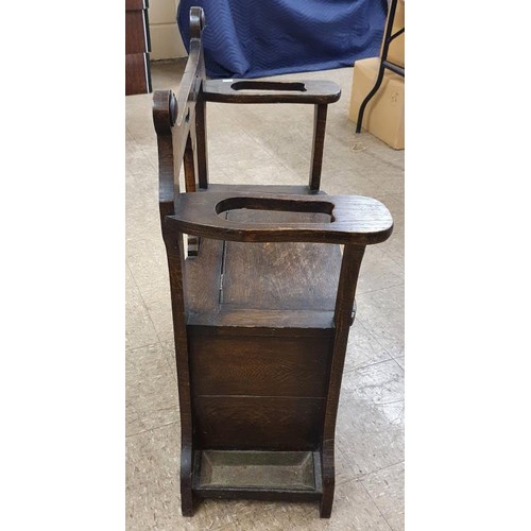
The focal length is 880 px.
I need to know which is nearer the camera, the wooden side rail at pixel (338, 207) or the slanted wooden panel at pixel (258, 423). Answer in a sentence. Answer: The nearer to the camera, of the wooden side rail at pixel (338, 207) and the slanted wooden panel at pixel (258, 423), is the wooden side rail.
How far does the camera sit from the oak hall stand, in m? Answer in a sentence. Answer: The oak hall stand lies at roughly 1.87 metres from the camera.
Determine whether the wooden side rail at pixel (338, 207) or the slanted wooden panel at pixel (258, 423) is larger by longest dimension. Answer in a sentence. Answer: The larger object between the wooden side rail at pixel (338, 207) and the slanted wooden panel at pixel (258, 423) turns out to be the wooden side rail.
